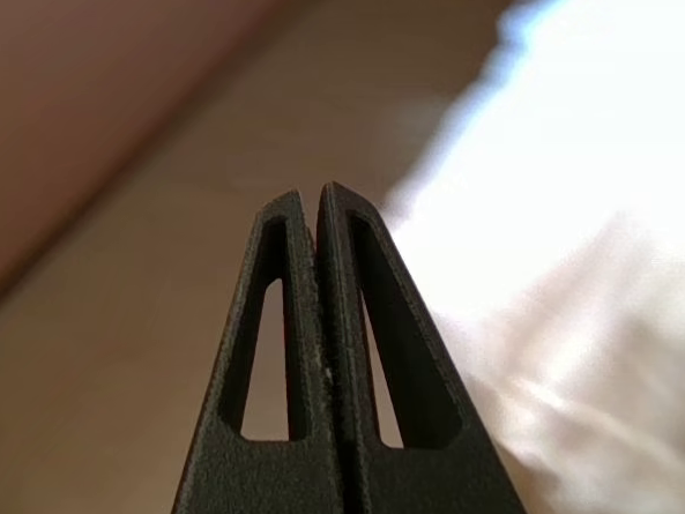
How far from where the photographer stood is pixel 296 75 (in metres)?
1.628

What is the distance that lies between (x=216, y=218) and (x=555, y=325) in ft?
2.852

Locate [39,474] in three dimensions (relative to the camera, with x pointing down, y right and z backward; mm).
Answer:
(288, -402, -965)

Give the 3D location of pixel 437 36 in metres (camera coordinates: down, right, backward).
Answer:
(-0.507, 0.209, -1.780)

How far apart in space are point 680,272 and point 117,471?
74.2cm

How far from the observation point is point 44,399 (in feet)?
3.413

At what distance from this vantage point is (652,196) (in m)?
0.553

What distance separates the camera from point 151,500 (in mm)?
956

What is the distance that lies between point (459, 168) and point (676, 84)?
0.174m

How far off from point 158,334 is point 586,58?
726 mm

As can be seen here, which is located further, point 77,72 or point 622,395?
point 77,72

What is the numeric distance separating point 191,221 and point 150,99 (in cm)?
24.1

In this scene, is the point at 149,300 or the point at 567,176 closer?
the point at 567,176

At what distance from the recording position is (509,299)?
1.787 feet

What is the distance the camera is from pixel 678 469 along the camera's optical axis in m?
0.517

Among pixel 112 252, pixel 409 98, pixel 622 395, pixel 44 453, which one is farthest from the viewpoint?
pixel 409 98

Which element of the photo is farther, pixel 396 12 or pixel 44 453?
pixel 396 12

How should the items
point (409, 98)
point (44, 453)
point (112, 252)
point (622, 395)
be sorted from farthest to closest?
1. point (409, 98)
2. point (112, 252)
3. point (44, 453)
4. point (622, 395)

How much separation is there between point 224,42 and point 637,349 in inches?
47.45

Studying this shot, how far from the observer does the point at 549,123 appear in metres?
0.626

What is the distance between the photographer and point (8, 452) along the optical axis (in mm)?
981

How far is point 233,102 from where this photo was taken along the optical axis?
1.544m

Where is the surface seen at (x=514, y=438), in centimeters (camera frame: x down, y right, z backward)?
(11.8, 10.9, -51.4)
